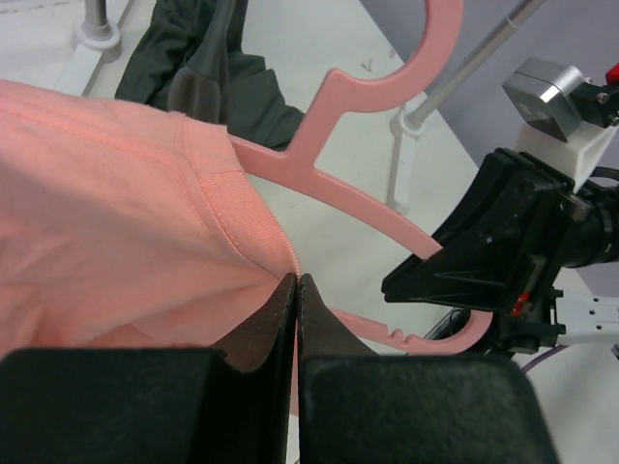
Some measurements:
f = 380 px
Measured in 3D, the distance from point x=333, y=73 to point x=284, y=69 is 20in.
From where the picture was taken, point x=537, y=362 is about 24in away.
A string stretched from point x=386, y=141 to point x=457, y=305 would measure 18in.
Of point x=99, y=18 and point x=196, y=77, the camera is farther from point x=99, y=18.
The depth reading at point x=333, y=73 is 7in.
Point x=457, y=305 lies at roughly 11in from the camera.
